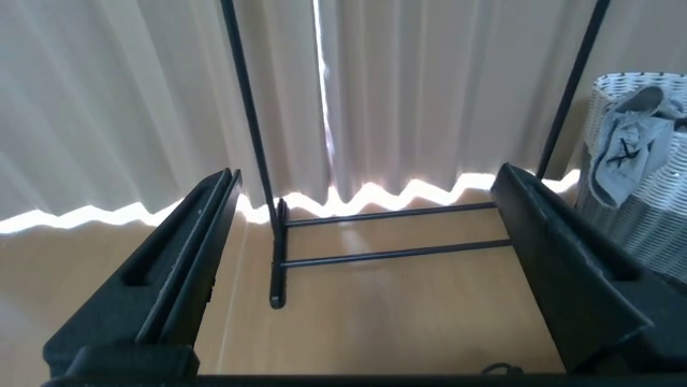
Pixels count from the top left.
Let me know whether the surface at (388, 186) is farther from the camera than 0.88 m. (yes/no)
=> yes
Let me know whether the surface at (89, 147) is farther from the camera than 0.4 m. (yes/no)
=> yes
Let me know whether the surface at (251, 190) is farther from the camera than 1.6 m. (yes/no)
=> no
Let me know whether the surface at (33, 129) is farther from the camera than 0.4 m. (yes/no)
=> yes
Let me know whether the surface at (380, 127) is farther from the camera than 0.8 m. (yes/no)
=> yes
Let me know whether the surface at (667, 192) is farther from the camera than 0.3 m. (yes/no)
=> yes
